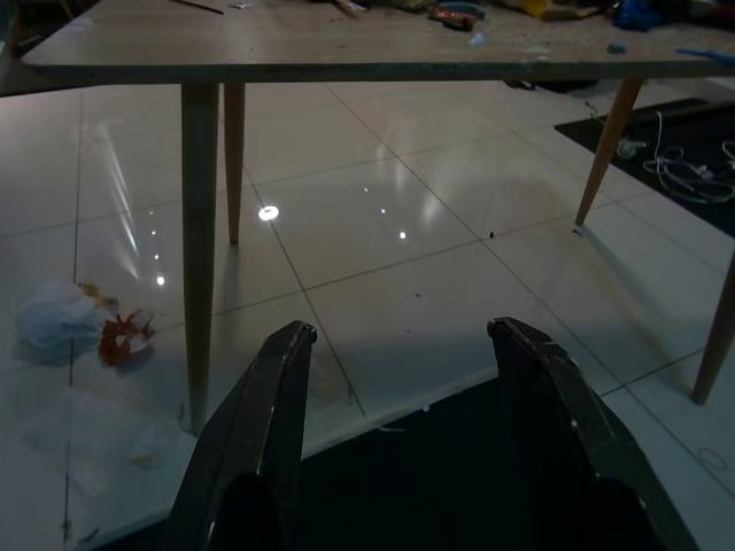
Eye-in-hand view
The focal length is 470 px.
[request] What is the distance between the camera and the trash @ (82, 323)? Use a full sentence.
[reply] Relative to the camera, the trash @ (82, 323) sits at a depth of 104.0 centimetres.
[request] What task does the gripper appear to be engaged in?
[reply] The gripper is open and empty near the floor, possibly in order to pick up litter, although no grasp is under way.
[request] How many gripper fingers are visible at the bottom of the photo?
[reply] Two fingers
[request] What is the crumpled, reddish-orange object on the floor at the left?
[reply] It appears to be a crumpled piece of wrapper or similar litter.
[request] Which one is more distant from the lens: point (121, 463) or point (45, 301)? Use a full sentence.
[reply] Between point (121, 463) and point (45, 301), the object deeper in the scene is point (45, 301).
